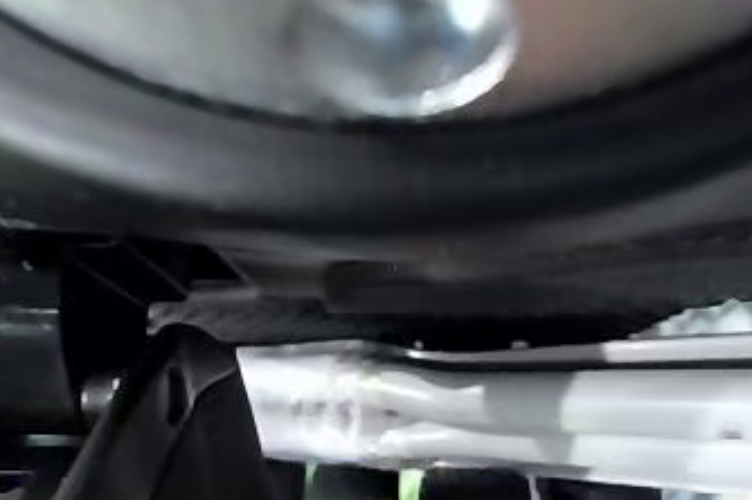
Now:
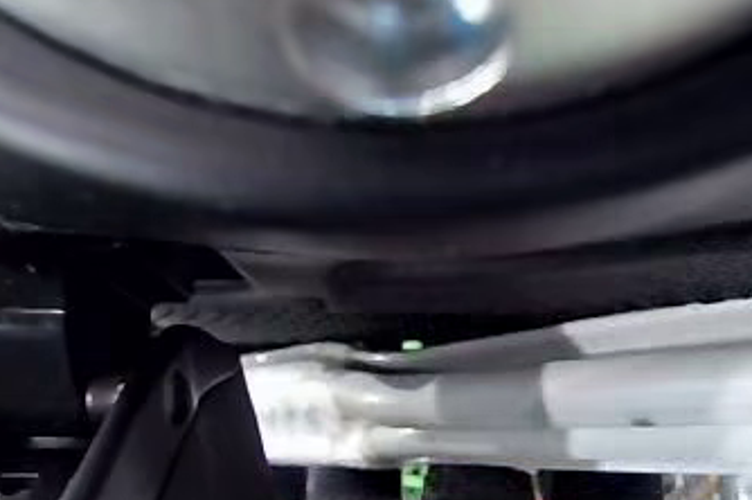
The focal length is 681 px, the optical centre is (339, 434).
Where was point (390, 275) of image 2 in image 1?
on the gripper
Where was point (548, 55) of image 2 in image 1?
moved
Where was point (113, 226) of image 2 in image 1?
on the gripper
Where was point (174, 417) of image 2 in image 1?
on the gripper
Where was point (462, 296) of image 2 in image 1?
on the gripper
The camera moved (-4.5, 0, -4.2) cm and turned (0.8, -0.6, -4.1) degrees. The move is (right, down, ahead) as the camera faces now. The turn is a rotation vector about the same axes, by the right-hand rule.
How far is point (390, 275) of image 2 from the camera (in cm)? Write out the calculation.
Match in image 1: it moves with the camera, so can't triangulate
Estimated depth ≈ 6.2 cm
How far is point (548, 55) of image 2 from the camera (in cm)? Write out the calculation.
Match in image 1: it moved, so can't triangulate
Estimated depth ≈ 4.4 cm
